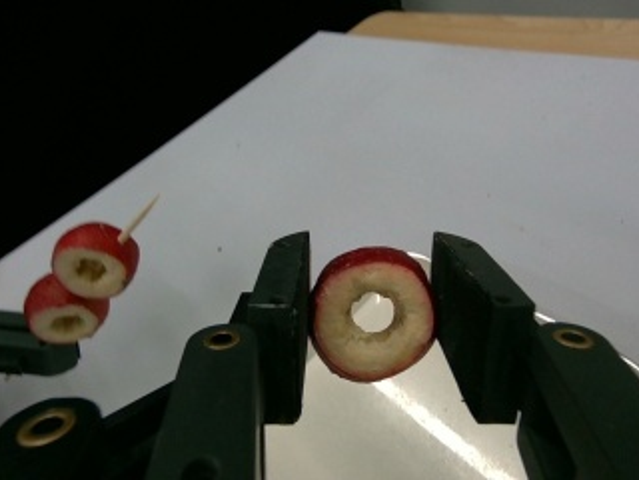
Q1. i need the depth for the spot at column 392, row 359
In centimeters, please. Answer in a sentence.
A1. The range from the camera to the spot at column 392, row 359 is 7.8 cm.

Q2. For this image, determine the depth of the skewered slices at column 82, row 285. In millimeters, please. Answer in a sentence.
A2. The z-distance from the camera to the skewered slices at column 82, row 285 is 178 mm.

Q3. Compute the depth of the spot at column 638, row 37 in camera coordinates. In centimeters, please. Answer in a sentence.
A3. In this image, the depth of the spot at column 638, row 37 is roughly 34.1 cm.

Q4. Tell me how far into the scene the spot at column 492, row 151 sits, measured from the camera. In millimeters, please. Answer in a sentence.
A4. The spot at column 492, row 151 sits 287 mm from the camera.

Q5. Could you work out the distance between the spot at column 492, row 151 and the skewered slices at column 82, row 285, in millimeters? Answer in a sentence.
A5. The direct distance between the spot at column 492, row 151 and the skewered slices at column 82, row 285 works out to 250 mm.

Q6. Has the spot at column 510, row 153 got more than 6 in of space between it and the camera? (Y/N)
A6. Y

